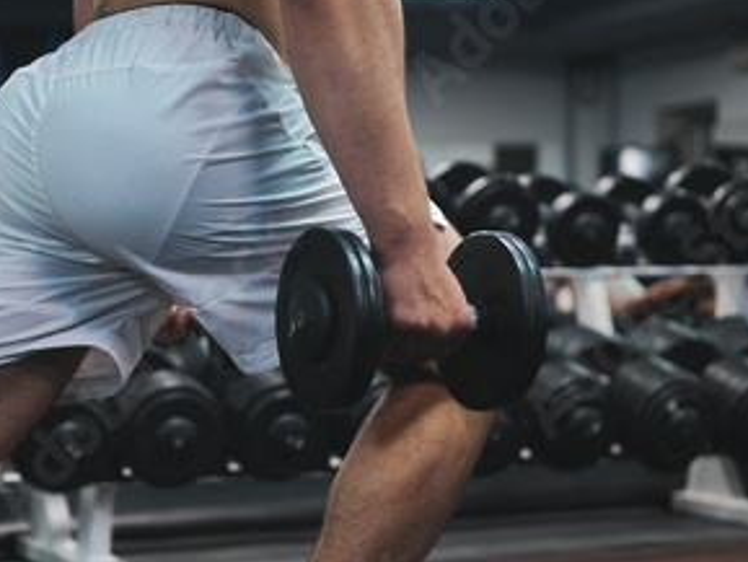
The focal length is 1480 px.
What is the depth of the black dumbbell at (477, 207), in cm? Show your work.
Edge pixels: (429, 186), (540, 220)
True size ≈ 26.6 cm
Size in the image = √((540 − 429)² + (220 − 186)²) = 116 px
Distance = focal length × true size / size in the image = 1480 × 26.6 / 116 = 339.4 cm
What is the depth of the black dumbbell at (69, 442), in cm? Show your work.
Edge pixels: (11, 455), (115, 455)
True size ≈ 20.1 cm
Size in the image = 115 − 11 = 104 px
Distance = focal length × true size / size in the image = 1480 × 20.1 / 104 = 286.0 cm
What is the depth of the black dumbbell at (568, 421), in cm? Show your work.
Edge pixels: (566, 359), (566, 469)
True size ≈ 23.6 cm
Size in the image = 469 − 359 = 110 px
Distance = focal length × true size / size in the image = 1480 × 23.6 / 110 = 317.5 cm
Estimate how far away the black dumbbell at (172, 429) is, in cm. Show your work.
Edge pixels: (171, 370), (171, 487)
True size ≈ 23.3 cm
Size in the image = 487 − 370 = 117 px
Distance = focal length × true size / size in the image = 1480 × 23.3 / 117 = 294.7 cm
